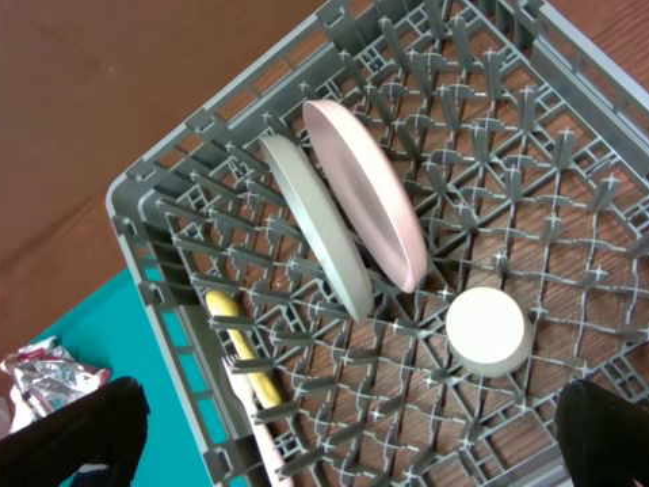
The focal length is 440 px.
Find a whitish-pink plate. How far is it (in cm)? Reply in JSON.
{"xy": [359, 172], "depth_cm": 30.5}
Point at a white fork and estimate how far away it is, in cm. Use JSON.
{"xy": [271, 459], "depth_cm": 44.8}
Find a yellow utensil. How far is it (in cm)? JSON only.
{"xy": [221, 304], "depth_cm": 50.4}
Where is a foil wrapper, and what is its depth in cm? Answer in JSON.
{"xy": [54, 380], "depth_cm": 55.8}
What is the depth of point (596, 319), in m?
0.40
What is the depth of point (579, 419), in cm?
8.6
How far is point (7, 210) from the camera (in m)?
0.62
